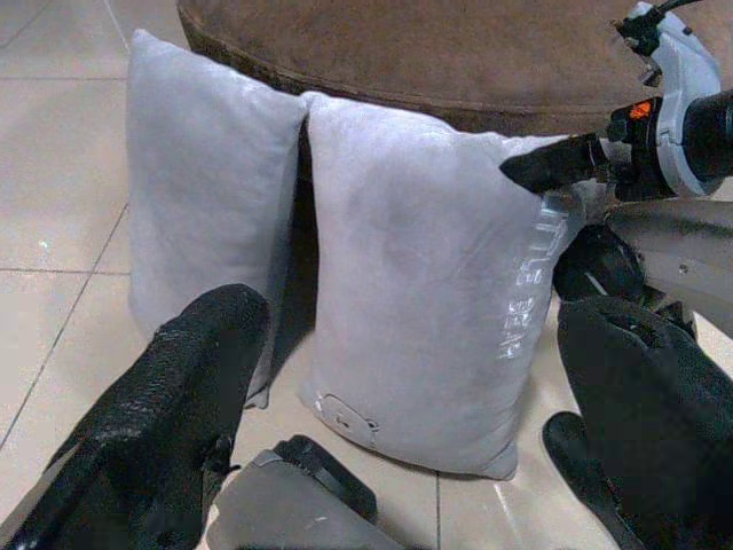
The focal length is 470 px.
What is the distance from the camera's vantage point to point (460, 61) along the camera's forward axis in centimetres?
38.7

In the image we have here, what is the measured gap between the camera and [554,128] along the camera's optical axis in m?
0.406

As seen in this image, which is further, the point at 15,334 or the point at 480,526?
the point at 15,334

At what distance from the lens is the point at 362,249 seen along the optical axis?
402mm

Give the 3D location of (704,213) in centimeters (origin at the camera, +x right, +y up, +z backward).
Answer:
(21.9, 4.1, -30.5)

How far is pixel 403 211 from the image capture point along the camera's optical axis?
1.206ft

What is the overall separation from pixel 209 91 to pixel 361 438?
0.406 m

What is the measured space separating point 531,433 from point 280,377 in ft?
1.146

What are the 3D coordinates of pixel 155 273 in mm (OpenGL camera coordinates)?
(-242, 2, -513)

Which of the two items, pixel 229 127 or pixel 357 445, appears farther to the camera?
pixel 357 445

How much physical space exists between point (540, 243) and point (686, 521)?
29.3cm

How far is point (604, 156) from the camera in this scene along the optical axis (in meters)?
0.294

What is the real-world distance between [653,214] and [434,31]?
228mm

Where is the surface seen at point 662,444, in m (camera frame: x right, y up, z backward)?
(0.043, -0.025, -0.069)

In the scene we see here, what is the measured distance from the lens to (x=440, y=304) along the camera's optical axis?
39.2 centimetres

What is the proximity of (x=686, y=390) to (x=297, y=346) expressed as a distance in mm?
623

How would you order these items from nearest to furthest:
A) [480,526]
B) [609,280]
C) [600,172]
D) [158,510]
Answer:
[158,510]
[600,172]
[609,280]
[480,526]

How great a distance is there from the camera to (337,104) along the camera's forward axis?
0.389 metres

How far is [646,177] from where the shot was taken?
11.21 inches

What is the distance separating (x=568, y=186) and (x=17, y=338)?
0.777 metres

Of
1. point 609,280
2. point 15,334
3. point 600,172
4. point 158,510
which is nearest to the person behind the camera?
point 158,510

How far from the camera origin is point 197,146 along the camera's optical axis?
0.423m

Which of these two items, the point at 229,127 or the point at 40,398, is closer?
the point at 229,127
